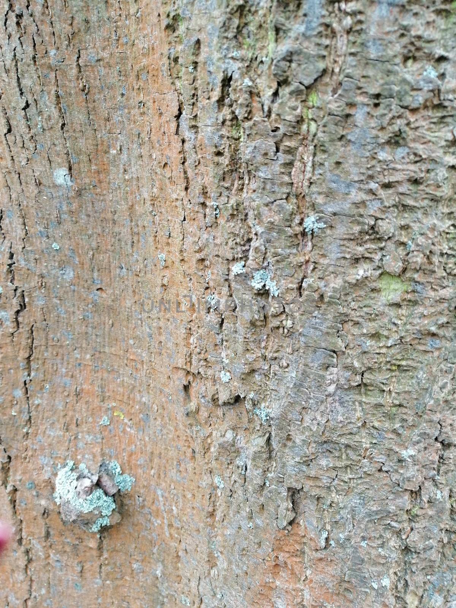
- What distance separates the lichen-covered knot from the camera, in metres? Roughly is fine. Answer in a sentence.
- The depth is 0.28 m.
- What's the distance from my viewpoint to the point at [149, 260], in metres? Roughly is fine. Answer in a sentence.
- It's roughly 0.26 m from the lens.
- Find the depth of the point at [98, 324]. Measure in metres. Roughly is fine. Tell me briefly.
- 0.28 m from the camera.
